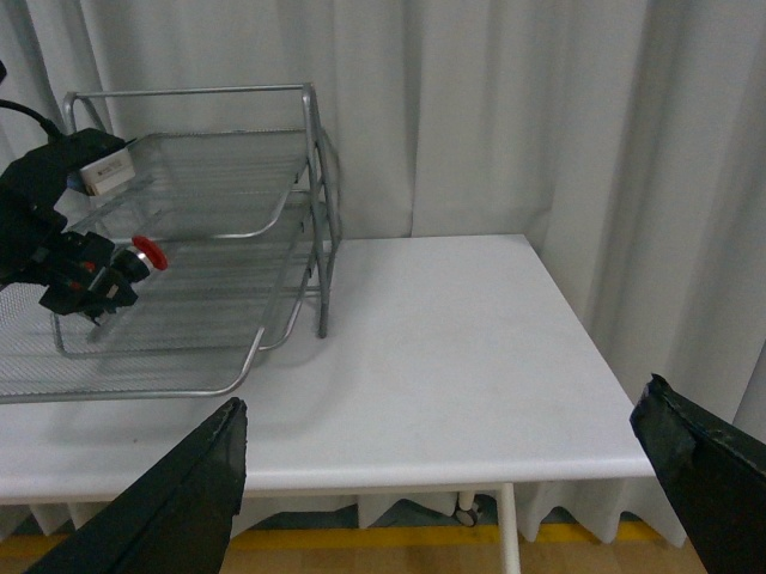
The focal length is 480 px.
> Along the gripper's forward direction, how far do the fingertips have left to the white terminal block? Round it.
I'd say 26 centimeters.
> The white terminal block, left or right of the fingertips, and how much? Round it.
20 centimeters to the left, roughly.
